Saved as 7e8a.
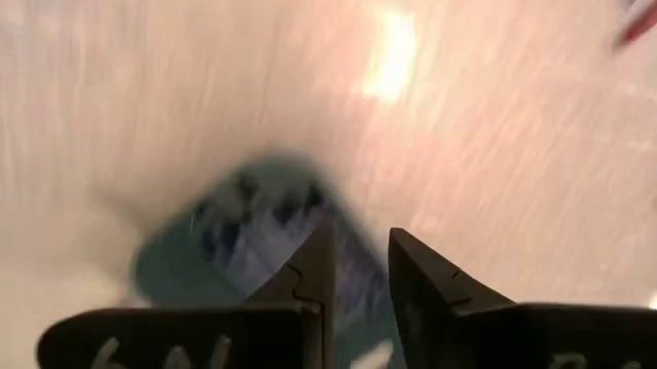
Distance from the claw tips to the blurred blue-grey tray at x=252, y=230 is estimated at 11.2 cm.
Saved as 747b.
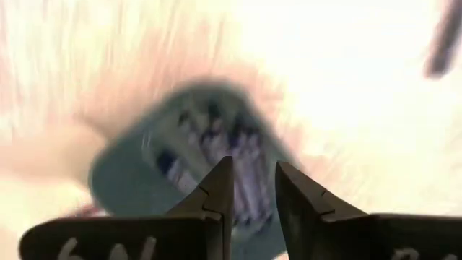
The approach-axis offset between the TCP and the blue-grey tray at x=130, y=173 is 5.6 cm.
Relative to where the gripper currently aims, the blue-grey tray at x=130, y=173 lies 8.8 cm left and 3.6 cm down.
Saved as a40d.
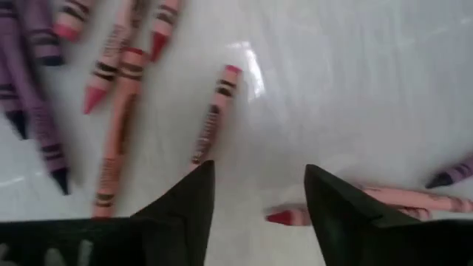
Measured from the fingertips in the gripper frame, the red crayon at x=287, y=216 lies 1.4 cm right, 2.6 cm down and 0.2 cm forward.
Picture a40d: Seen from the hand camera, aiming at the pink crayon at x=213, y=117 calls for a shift up.
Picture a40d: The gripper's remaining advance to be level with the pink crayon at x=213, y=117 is 1.5 cm.
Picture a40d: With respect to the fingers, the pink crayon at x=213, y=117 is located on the left.
